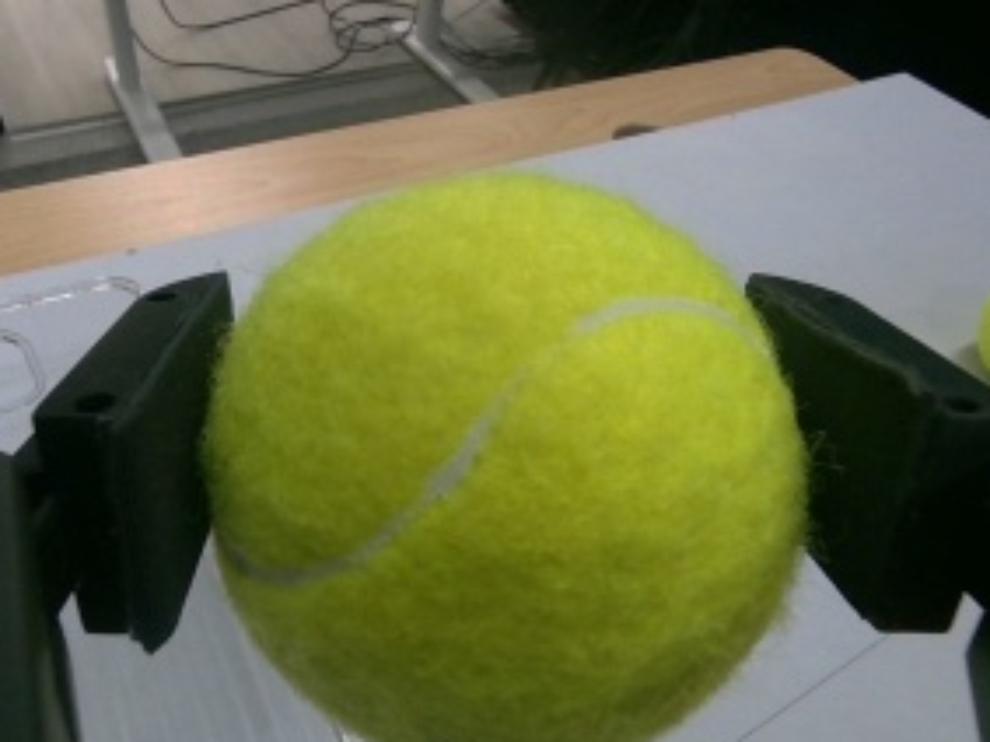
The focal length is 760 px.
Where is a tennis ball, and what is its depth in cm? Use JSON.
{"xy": [505, 442], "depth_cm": 6.9}
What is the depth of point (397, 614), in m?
0.074
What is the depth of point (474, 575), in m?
0.071
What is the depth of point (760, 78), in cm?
61.5
